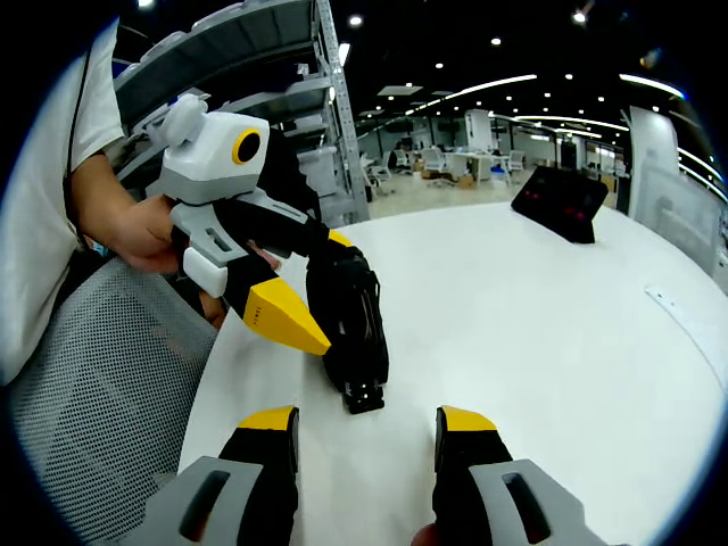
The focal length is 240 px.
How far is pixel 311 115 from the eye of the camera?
110.6 centimetres

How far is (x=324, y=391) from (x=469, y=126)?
611.3 cm

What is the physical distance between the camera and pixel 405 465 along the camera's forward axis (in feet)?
0.371

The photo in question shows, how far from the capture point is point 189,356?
0.206 m

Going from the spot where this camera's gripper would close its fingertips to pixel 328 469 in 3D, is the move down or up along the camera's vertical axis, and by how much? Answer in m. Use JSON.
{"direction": "down", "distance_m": 0.049}

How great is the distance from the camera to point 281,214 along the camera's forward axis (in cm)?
18.1

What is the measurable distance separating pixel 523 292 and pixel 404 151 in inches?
219.04

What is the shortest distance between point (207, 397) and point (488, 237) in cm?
43.9

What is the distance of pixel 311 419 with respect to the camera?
14.9 centimetres

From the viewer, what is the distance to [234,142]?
0.369ft

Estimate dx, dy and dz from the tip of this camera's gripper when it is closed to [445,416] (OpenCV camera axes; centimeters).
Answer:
(3.1, -0.5, -3.3)

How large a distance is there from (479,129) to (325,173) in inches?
205.72

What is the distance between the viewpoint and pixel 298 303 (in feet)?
0.398

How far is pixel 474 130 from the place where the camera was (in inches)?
165.61

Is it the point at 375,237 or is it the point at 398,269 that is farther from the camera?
the point at 375,237

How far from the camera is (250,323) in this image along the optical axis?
0.118 metres

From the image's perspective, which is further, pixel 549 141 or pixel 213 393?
pixel 549 141

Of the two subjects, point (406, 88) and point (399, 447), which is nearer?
point (399, 447)

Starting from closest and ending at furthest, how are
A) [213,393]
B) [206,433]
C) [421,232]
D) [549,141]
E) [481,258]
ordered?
1. [206,433]
2. [213,393]
3. [481,258]
4. [421,232]
5. [549,141]

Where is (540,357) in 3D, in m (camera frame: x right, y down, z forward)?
(0.143, 0.057, 0.155)

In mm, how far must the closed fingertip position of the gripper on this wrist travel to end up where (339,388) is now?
46

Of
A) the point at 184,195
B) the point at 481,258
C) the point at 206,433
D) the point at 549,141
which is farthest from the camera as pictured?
the point at 549,141

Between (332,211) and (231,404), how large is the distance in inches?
36.14

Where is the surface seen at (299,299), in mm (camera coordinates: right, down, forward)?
(-36, 6, 124)

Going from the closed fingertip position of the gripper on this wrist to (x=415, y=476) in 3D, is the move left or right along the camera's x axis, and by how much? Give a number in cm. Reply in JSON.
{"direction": "right", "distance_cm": 2.4}

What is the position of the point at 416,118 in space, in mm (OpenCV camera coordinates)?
(1191, -4098, 4671)

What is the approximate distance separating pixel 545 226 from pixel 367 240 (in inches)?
14.17
